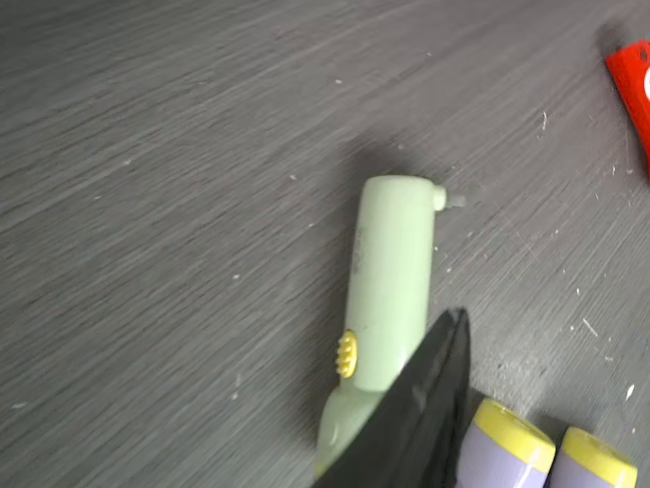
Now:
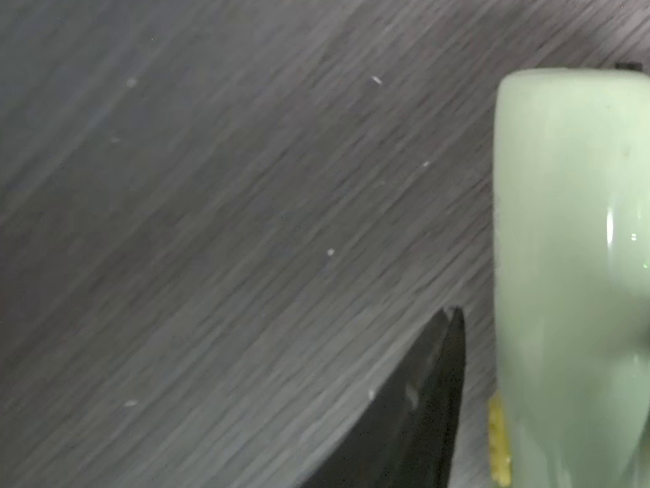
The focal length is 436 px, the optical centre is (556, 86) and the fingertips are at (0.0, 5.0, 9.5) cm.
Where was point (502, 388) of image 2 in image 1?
[358, 331]
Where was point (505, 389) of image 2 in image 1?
[360, 332]
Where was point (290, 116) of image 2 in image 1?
[233, 192]
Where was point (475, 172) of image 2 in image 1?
[338, 231]
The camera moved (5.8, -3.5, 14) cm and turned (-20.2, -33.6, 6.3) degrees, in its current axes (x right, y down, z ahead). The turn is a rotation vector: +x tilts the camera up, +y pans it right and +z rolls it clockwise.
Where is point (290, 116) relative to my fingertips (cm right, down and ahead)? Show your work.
In image 1: (233, 192)
Lens distortion: small
Without the rotation = (233, 192) rotated by (20.2, 33.6, -6.3) degrees = (541, 42)
Parallax in x = 541 - 290 = 251 px
Pixels from centre = 541 - 556 = -15 px
Depth = (focal length * move right - pixels from centre * move ahead) / parallax = (436 * 5.8 - (-15) * 14) / 251 = (2528.8 - (-210)) / 251 = 2738.8 / 251 = 10.9 cm
Right of the camera = (x - centre x) * depth / focal length = (290 - 556) * 10.9 / 436 = -6.7 cm
Down from the camera = (y - centre y) * depth / focal length = (116 - 86) * 10.9 / 436 = 0.8 cm
Offset = (right, down, depth) - fingertips = (-6.7, 0.8, 10.9) - (0.0, 5.0, 9.5) = (-6.7, -4.2, 1.4) cm
Between the fingers? no
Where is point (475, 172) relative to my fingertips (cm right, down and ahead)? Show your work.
In image 1: (338, 231)
Lens distortion: small
Without the rotation = (338, 231) rotated by (20.2, 33.6, -6.3) degrees = (622, 69)
Parallax in x = 622 - 475 = 147 px
Pixels from centre = 622 - 556 = 66 px
Depth = (focal length * move right - pixels from centre * move ahead) / parallax = (436 * 5.8 - 66 * 14) / 147 = (2528.8 - 924) / 147 = 1604.8 / 147 = 10.9 cm
Right of the camera ~ -2.0 cm
Down from the camera ~ 2.0 cm
Offset = (right, down, depth) - fingertips = (-2.0, 2.0, 10.9) - (0.0, 5.0, 9.5) = (-2.0, -3.0, 1.4) cm
Between the fingers? no
